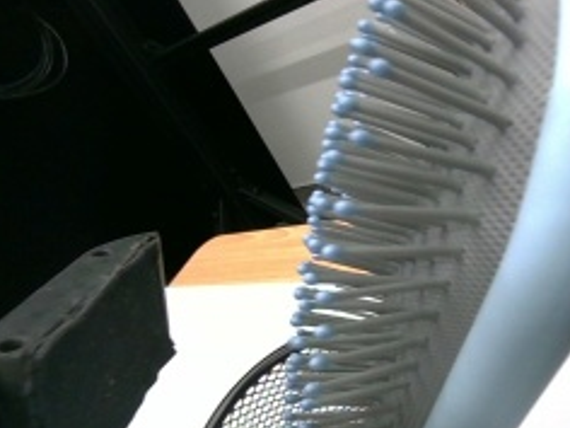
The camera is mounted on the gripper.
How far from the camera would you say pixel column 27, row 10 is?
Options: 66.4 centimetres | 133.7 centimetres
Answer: 133.7 centimetres
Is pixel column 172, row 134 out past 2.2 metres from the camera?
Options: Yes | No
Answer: No
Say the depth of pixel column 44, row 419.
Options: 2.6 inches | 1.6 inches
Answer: 2.6 inches
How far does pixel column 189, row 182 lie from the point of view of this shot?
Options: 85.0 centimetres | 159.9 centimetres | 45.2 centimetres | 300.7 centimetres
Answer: 159.9 centimetres
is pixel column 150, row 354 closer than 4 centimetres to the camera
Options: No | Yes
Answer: No
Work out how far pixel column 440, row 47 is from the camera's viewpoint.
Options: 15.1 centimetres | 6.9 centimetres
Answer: 6.9 centimetres
